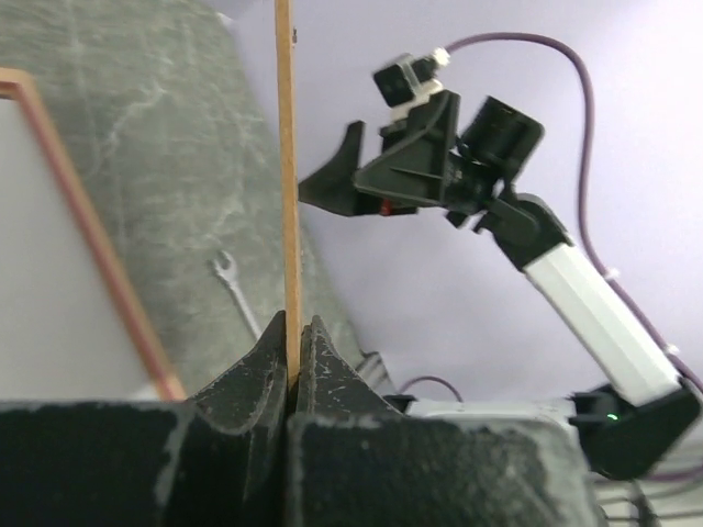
Need depth of the spot at (208, 172) from the camera. Tell me briefly.
Answer: The depth is 67.6 centimetres.
Give the depth of the spot at (343, 394) relative to the camera. Tell me briefly.
Answer: 8.3 centimetres.
What's the distance to the spot at (638, 370) from the camera position? Tell me briefly.
Answer: Close to 47.7 centimetres.
Which of these is closer to the viewer: the spot at (137, 230) or the spot at (68, 316)? Tell me briefly.
Answer: Pretty sure it's the spot at (68, 316).
